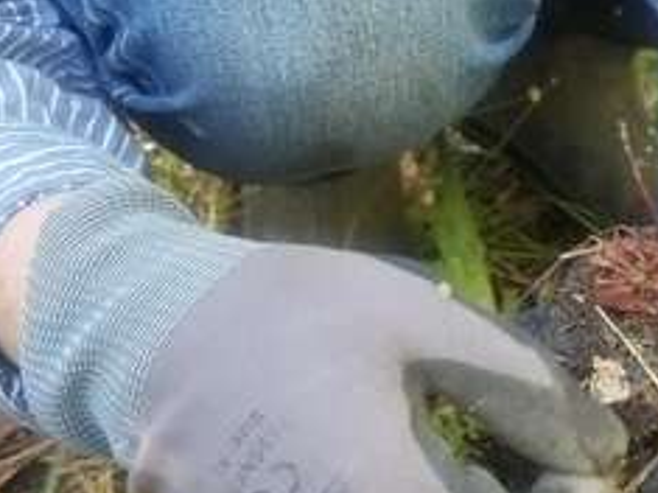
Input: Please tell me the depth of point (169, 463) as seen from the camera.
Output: It's roughly 79.8 cm from the lens.
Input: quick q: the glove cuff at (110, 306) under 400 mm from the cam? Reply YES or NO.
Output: NO
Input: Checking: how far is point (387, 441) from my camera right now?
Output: 77.6 cm or so.
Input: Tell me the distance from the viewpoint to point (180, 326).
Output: 80.3 cm from the camera.
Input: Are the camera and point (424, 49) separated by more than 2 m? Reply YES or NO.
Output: NO
